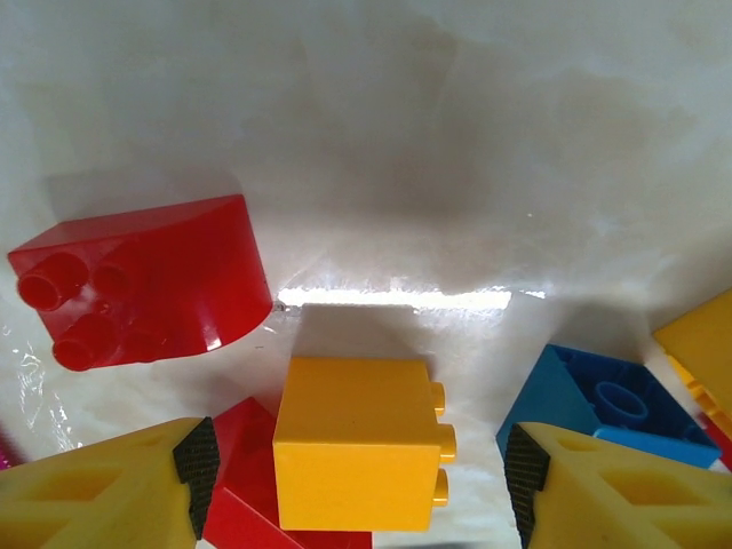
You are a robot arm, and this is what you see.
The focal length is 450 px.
Based on the photo, which is farther from the gripper's fingertips: the yellow brick near <357, 439> or the rounded red brick near <138, 280>?
rounded red brick
Does the hand show up to the left of the loose blue brick near <601, 400> in the frame? Write 1 for yes and 0 for no.
1
Which way, up or down in the image, would the loose blue brick near <601, 400> have to slide to end up at the rounded red brick near <138, 280>?
up
